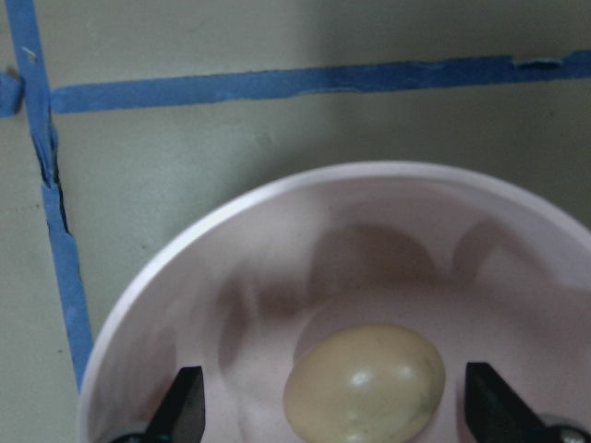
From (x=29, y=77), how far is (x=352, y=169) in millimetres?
132

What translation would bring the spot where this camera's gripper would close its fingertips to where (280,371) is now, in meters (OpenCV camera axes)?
(-0.020, 0.002, 0.011)

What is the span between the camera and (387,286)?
16.7 cm

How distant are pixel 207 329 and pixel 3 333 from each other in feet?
0.297

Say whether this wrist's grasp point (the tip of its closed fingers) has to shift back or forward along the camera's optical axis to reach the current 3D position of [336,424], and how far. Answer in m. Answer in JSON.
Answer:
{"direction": "back", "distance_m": 0.019}

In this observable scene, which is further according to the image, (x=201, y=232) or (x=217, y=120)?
(x=217, y=120)

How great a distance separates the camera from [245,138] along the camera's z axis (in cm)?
16.2

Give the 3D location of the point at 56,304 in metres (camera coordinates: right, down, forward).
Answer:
(-0.097, 0.033, 0.173)

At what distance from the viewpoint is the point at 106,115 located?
0.520 ft

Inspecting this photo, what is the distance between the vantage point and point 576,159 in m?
0.166

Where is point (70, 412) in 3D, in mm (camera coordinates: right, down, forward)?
(-97, 81, 183)

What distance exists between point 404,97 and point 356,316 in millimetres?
86

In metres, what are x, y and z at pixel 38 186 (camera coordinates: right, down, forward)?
(-0.099, -0.014, 0.163)

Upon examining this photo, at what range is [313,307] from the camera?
16.9 cm

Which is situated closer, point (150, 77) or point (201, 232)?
point (201, 232)

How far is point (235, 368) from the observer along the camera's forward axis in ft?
0.545

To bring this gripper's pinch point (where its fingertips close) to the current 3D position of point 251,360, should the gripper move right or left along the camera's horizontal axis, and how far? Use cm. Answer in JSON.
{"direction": "left", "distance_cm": 3.1}

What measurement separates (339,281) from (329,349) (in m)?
0.028

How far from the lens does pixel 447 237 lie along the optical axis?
15.0 cm

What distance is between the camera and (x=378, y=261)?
0.164 m

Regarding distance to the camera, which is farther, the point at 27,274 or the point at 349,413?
the point at 27,274

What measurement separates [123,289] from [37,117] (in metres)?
0.072

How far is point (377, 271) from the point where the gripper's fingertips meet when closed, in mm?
43

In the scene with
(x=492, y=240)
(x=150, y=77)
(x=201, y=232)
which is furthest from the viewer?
(x=150, y=77)

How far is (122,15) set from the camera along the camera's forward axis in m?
0.151

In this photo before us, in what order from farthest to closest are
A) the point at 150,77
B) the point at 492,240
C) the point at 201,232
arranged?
the point at 150,77 > the point at 492,240 > the point at 201,232

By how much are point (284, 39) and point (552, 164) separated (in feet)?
0.372
